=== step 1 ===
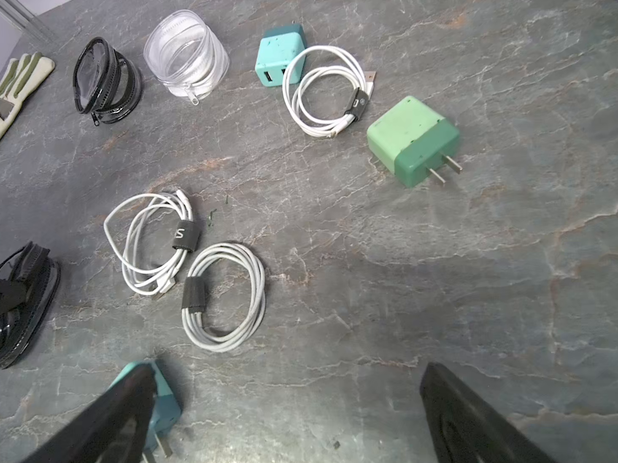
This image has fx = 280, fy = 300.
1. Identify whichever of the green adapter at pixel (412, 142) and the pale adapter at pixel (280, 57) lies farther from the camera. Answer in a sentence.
The pale adapter, it's more distant.
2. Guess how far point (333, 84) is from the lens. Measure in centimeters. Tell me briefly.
Somewhere near 26cm.
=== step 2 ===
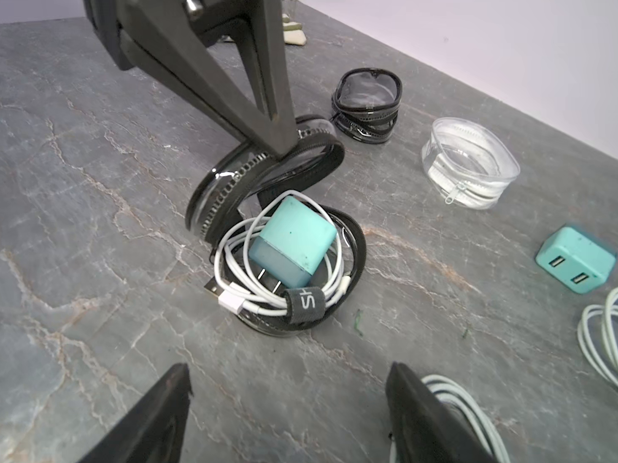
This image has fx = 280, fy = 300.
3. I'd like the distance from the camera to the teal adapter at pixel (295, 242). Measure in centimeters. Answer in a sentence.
The teal adapter at pixel (295, 242) sits about 15cm away.
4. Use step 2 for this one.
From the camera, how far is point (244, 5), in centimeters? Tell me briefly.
10cm or so.
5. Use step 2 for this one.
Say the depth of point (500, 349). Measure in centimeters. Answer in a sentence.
Point (500, 349) sits about 21cm away.
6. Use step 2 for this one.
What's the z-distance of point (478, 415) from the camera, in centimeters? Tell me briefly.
18cm or so.
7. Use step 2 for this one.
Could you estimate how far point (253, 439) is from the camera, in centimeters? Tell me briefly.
Close to 14cm.
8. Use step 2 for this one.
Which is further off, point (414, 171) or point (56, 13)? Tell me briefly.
Probably point (56, 13).
